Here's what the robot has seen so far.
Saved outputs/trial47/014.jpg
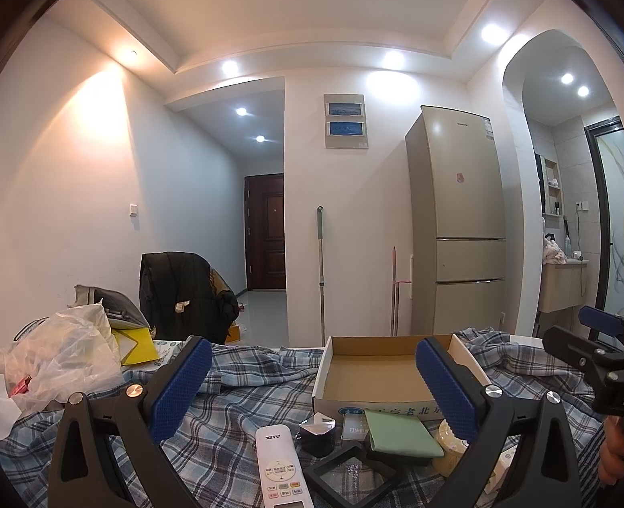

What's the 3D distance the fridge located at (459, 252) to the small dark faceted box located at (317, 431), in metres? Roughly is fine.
1.3 m.
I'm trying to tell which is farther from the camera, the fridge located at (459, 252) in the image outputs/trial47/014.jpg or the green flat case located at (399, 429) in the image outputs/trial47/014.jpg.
The fridge.
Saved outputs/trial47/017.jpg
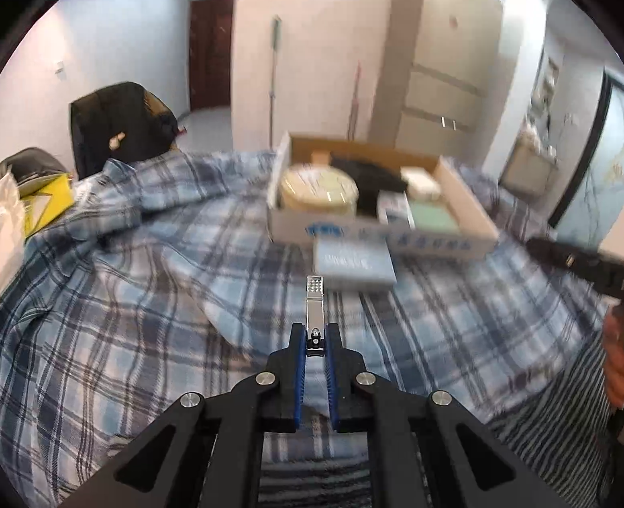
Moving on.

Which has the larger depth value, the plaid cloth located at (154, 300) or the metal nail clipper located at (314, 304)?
The plaid cloth.
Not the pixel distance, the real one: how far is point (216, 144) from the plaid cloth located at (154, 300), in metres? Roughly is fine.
2.5 m.
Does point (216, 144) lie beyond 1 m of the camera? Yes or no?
Yes.
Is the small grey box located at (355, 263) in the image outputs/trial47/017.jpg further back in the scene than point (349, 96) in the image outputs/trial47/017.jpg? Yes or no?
No.
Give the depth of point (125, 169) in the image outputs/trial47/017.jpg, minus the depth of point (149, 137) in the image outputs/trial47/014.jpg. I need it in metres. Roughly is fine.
-1.4 m.
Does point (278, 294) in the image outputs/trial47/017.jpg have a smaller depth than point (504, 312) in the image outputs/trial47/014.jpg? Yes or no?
Yes.
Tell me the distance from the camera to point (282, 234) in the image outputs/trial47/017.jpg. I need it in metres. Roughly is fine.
0.2 m.
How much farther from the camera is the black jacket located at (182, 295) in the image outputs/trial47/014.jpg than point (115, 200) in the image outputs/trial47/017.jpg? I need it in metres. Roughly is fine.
1.1 m.
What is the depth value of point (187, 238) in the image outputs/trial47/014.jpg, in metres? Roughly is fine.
2.5 m.
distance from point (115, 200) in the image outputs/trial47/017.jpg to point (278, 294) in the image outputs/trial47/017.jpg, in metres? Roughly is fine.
0.2 m.
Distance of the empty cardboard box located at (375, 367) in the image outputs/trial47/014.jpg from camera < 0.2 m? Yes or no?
No.
